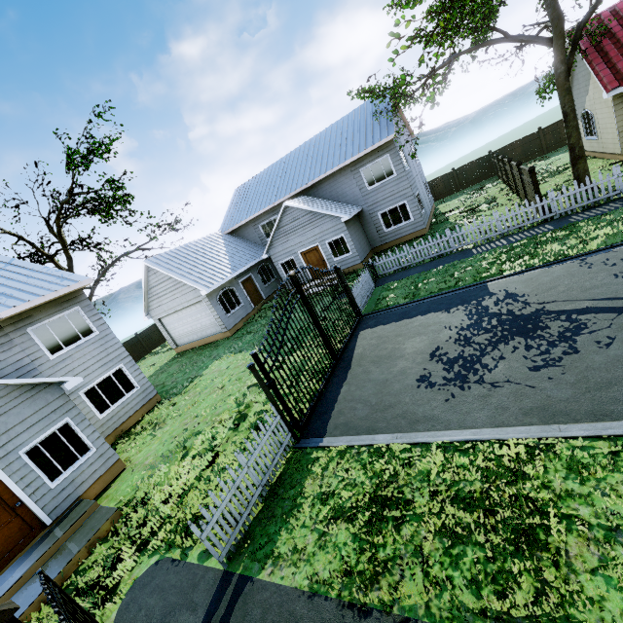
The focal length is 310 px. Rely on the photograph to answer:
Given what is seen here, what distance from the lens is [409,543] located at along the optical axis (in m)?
4.55

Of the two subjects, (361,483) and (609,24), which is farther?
(609,24)

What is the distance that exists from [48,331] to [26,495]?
20.4 ft

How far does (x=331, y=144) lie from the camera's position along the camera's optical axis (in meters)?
22.2

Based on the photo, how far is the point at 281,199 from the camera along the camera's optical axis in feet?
73.7

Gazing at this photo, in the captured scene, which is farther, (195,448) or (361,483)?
(195,448)

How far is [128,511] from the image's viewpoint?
837 centimetres

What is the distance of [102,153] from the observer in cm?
1789

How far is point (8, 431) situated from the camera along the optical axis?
8.36 m

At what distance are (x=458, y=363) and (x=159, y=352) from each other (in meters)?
25.6

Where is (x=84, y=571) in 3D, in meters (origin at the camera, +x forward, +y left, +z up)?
(7.03, 5.13, -5.88)

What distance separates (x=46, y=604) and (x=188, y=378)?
10048 mm

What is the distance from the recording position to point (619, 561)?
11.1 ft

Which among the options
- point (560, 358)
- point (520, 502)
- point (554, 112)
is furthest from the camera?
point (554, 112)

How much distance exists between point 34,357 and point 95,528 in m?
7.09

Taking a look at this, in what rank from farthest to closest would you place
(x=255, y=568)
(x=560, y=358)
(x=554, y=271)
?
(x=554, y=271)
(x=560, y=358)
(x=255, y=568)

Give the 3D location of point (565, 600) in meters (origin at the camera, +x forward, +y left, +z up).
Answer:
(3.34, -2.72, -3.09)

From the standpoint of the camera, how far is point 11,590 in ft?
23.2

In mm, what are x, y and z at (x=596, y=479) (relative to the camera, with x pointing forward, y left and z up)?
(4242, -3878, -2287)

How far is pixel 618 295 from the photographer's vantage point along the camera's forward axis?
7.28 meters

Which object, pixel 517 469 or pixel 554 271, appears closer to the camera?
pixel 517 469

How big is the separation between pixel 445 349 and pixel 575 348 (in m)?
2.76

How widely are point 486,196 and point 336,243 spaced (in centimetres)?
1189
